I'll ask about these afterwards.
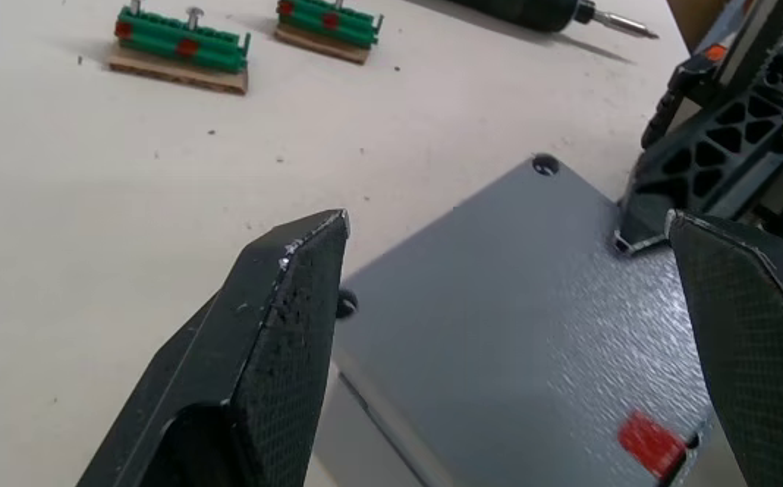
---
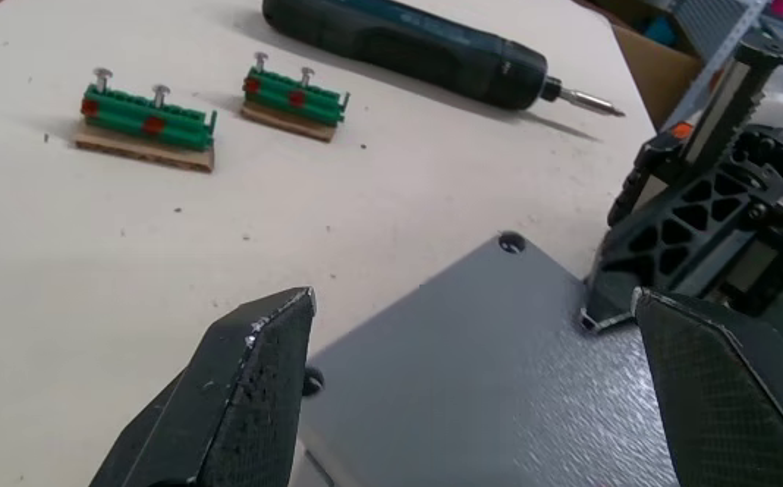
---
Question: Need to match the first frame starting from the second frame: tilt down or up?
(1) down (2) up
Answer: (1)

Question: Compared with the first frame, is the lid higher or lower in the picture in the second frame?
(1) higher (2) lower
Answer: (2)

